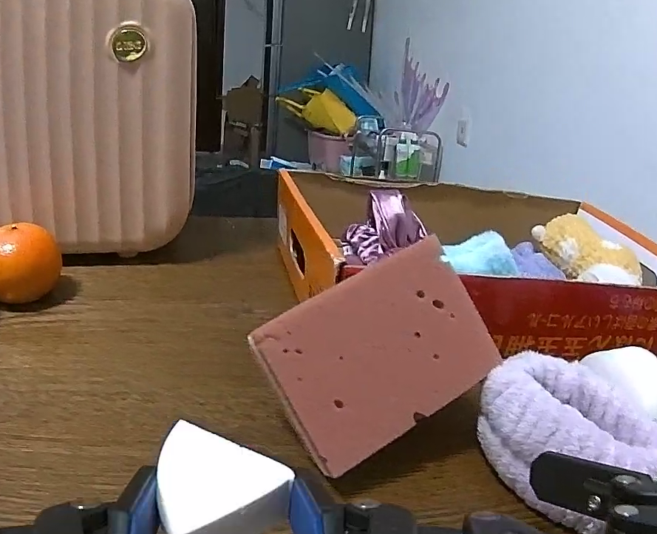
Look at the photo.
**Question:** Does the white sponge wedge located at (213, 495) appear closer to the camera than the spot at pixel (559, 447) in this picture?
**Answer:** yep

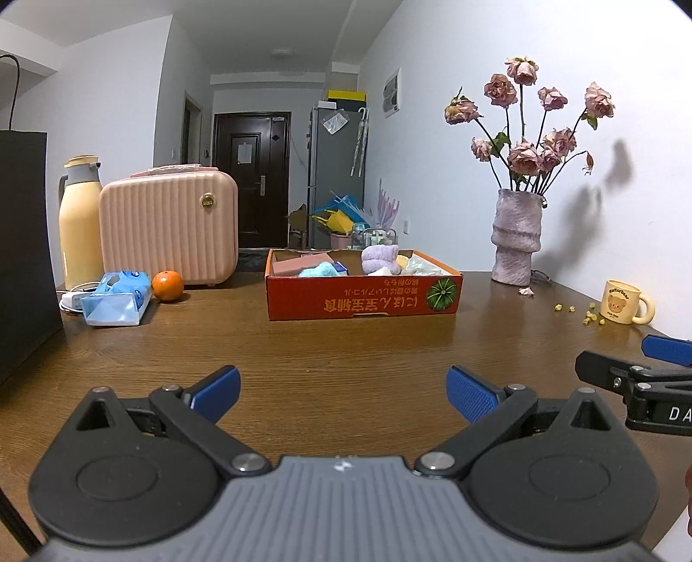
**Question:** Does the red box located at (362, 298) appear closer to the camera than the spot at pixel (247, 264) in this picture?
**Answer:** yep

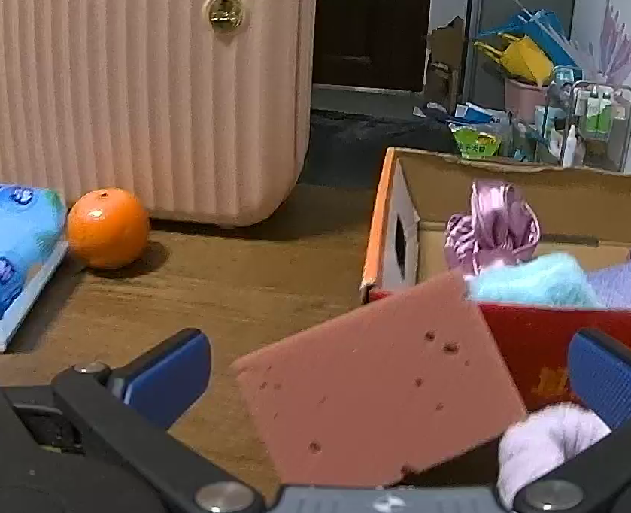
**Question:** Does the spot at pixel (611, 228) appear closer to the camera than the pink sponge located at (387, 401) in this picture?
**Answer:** nope

